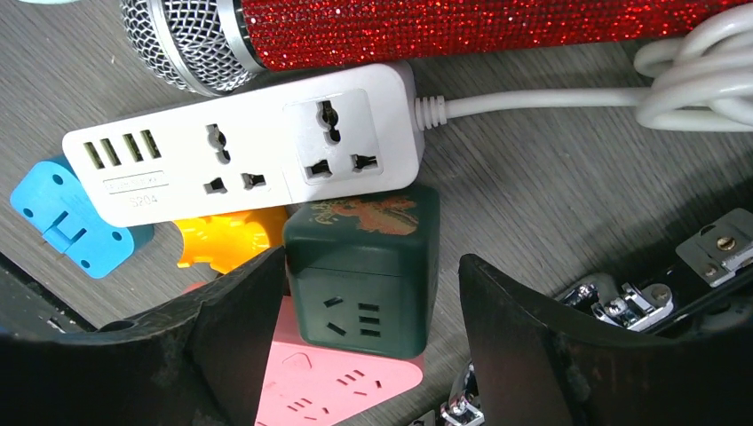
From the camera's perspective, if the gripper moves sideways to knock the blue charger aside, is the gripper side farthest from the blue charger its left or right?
right
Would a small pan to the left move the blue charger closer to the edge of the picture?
no
